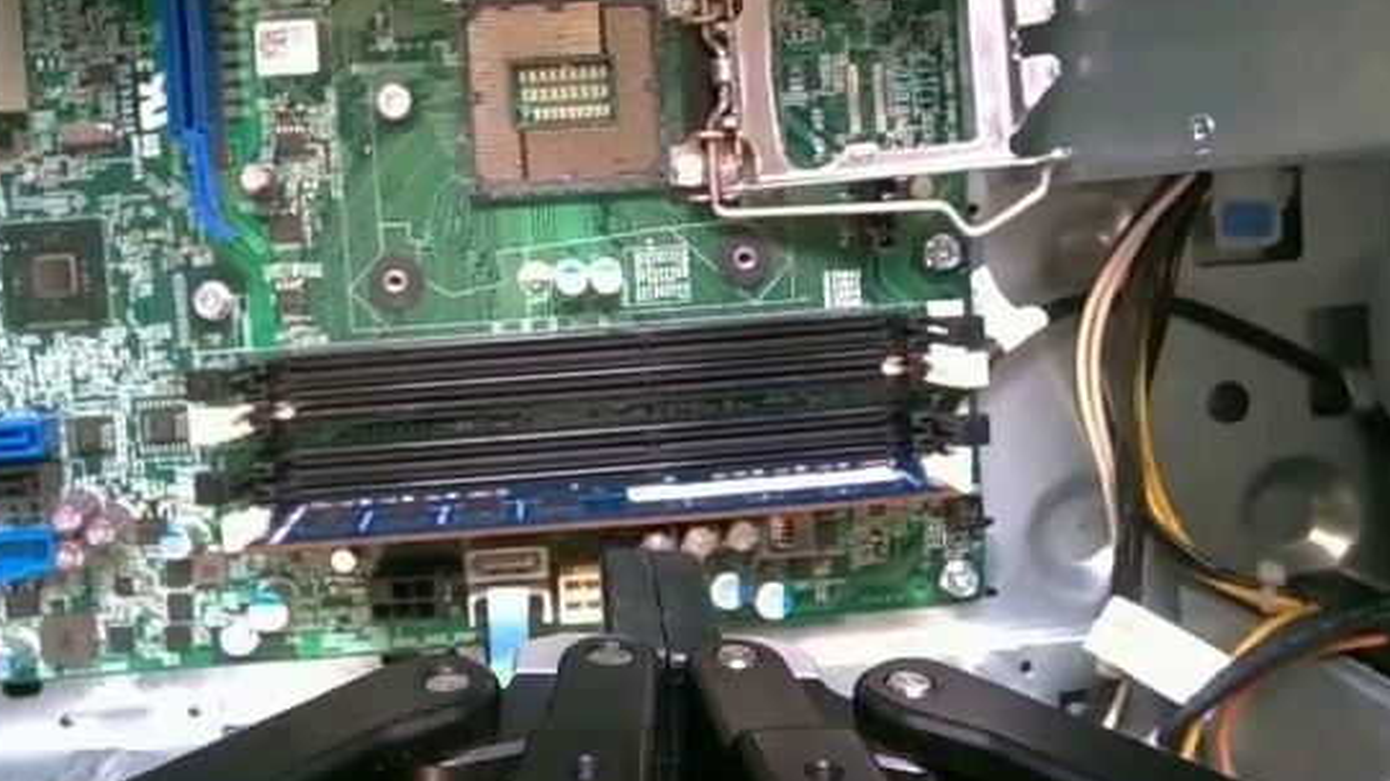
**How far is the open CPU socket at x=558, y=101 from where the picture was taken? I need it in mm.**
215 mm

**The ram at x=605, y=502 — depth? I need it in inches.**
7.9 in

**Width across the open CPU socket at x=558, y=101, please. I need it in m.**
0.039 m

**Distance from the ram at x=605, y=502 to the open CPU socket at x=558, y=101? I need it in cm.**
8.3 cm

